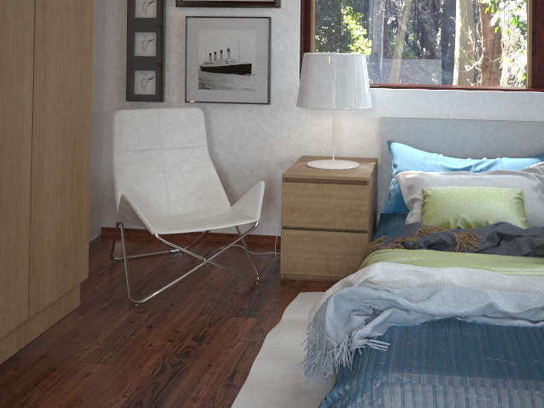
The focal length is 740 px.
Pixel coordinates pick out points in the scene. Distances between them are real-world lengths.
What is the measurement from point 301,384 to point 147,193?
1.53m

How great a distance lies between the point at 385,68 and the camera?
4212 millimetres

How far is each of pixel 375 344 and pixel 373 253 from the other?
0.71 m

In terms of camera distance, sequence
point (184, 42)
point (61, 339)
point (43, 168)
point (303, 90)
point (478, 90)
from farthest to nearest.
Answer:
point (184, 42)
point (478, 90)
point (303, 90)
point (61, 339)
point (43, 168)

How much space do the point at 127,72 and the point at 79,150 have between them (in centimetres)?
156

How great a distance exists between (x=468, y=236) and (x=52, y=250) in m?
1.58

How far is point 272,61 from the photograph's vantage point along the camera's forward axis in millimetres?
4200

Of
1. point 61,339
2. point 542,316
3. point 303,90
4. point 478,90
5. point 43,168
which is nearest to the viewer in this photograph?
point 542,316

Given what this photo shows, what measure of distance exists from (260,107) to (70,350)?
1786 millimetres

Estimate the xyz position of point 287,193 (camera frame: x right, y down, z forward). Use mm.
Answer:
(75, -53, 3685)

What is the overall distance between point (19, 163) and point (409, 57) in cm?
242

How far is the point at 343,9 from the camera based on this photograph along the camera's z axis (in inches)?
165

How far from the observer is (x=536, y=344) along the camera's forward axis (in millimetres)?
2224

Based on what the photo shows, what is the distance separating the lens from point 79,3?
2.76 meters

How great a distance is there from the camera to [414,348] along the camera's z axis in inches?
87.0

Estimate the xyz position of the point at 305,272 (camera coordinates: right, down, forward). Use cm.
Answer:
(17, 32, 375)

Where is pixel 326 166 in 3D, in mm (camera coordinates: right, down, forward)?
(277, -190, 3842)

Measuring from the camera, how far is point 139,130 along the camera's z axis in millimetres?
3881

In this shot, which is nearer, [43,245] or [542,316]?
[542,316]

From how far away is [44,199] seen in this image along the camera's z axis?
106 inches

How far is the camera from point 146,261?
4.09 meters

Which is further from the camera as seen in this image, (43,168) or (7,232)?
(43,168)
